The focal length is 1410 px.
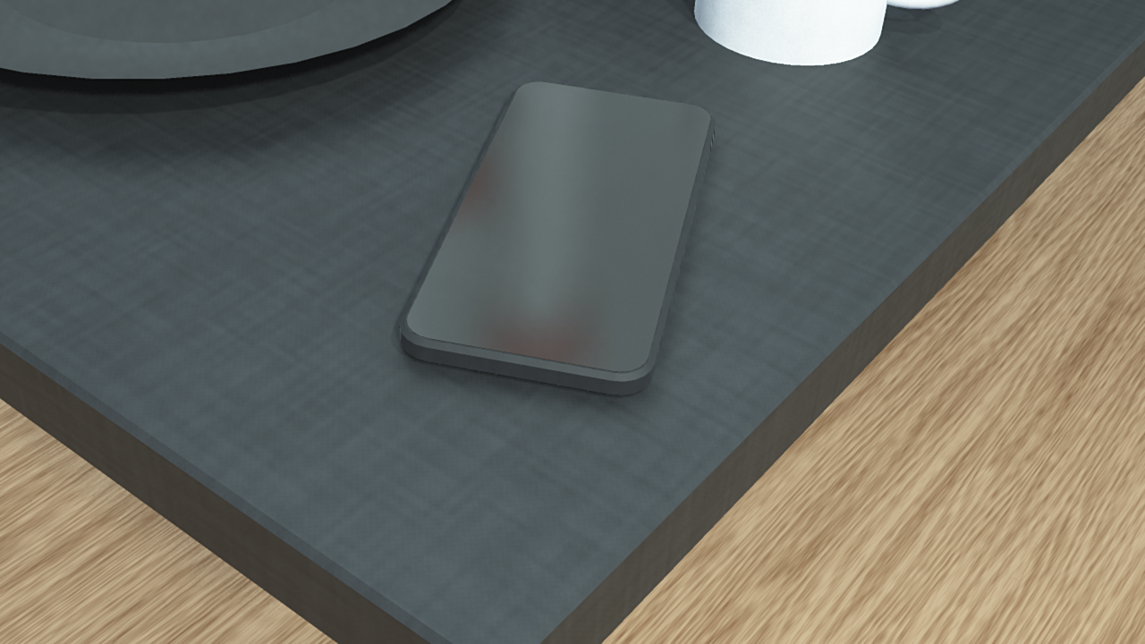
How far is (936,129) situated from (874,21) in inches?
2.33

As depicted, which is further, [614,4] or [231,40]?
[614,4]

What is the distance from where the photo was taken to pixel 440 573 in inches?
13.04

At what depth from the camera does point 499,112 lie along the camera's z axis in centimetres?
49.4

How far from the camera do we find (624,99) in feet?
1.60

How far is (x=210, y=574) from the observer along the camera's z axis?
1188 millimetres

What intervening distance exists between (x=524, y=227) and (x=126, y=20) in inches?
7.78

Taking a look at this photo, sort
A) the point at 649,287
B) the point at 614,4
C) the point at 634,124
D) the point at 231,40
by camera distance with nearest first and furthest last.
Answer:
the point at 649,287
the point at 634,124
the point at 231,40
the point at 614,4

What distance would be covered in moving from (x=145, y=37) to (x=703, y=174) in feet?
0.70

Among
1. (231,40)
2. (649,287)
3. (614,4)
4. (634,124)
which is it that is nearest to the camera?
(649,287)

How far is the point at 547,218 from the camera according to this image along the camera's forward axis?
43.1 centimetres

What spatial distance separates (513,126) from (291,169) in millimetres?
74

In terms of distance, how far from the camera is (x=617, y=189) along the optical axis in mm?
445

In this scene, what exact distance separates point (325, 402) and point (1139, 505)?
3.656 ft

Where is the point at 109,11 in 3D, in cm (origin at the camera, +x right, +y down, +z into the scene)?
(-17.3, -11.6, 52.7)

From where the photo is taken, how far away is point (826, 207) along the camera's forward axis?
458 millimetres

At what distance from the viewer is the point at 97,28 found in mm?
517

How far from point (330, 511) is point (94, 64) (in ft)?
0.69

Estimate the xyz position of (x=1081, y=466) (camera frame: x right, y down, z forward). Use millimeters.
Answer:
(486, 138, 1344)

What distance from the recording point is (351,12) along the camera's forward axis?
20.61 inches

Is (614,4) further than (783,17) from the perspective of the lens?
Yes

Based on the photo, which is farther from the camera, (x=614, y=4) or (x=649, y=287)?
(x=614, y=4)

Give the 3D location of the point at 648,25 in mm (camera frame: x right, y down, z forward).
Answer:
(30, -116, 549)
